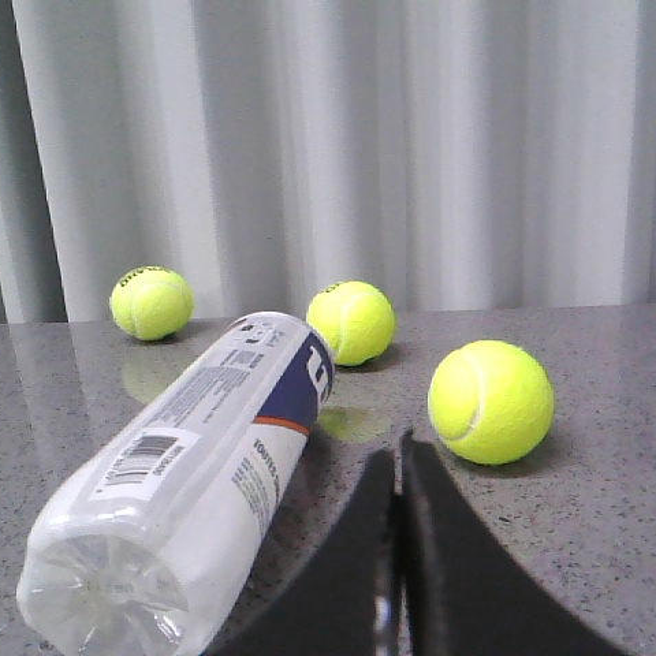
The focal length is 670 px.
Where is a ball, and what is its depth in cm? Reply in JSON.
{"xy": [491, 403], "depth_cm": 33.4}
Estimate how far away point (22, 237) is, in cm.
67.2
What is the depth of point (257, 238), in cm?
67.8
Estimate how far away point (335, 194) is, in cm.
65.3
